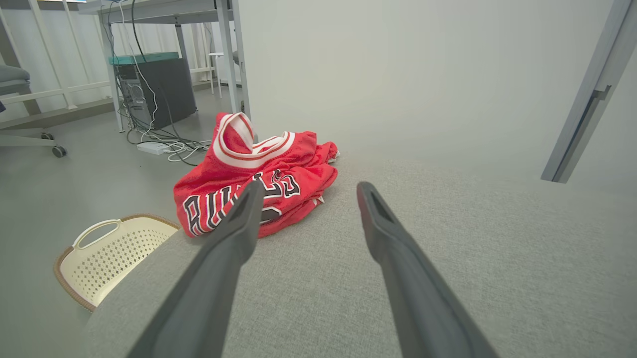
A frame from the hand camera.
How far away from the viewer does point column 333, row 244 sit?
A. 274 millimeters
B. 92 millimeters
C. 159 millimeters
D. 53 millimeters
A
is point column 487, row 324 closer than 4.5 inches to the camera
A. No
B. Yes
A
